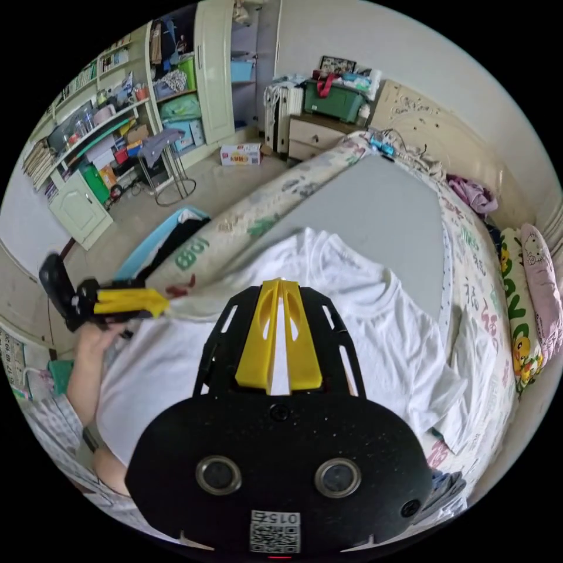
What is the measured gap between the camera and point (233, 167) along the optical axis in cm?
133.6

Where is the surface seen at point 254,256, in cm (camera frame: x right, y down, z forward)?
(-5.6, -5.8, 31.7)

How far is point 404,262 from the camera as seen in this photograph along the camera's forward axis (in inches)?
13.24

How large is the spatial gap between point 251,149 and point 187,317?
5.421ft

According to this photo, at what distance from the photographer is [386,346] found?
24.8 centimetres

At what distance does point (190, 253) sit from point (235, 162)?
60.75 inches

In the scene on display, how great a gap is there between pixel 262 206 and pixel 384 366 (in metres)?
0.44

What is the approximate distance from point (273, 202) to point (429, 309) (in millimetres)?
461

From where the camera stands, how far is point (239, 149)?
122.1 cm

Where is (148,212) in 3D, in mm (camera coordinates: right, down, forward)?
(-1156, -632, 1068)

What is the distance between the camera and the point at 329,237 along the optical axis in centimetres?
34.5

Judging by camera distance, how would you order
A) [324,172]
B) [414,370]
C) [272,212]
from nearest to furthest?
1. [414,370]
2. [272,212]
3. [324,172]

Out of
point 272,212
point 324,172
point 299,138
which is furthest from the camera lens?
point 299,138

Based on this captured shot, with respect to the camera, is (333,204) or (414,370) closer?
(414,370)

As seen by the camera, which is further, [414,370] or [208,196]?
[208,196]

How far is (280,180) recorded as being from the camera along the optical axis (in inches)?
18.13

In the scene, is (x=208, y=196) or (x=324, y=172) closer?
(x=324, y=172)

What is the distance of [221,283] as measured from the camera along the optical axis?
28.4cm

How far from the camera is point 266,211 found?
38.1cm

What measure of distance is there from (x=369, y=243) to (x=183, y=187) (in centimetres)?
156.0

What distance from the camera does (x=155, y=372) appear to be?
0.20m

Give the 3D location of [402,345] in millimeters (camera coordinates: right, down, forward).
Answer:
(223, 111, 250)

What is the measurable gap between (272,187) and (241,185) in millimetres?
989
